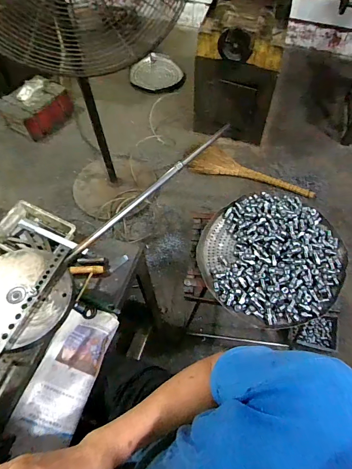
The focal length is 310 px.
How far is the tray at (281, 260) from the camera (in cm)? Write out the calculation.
Endpoints: (195, 259), (347, 259)
Actual span ~ 40.6 cm
Span in the image = 347 - 195 = 152 px
Distance from the camera = focal length * actual span / span in the image = 310 * 40.6 / 152 = 82.8 cm
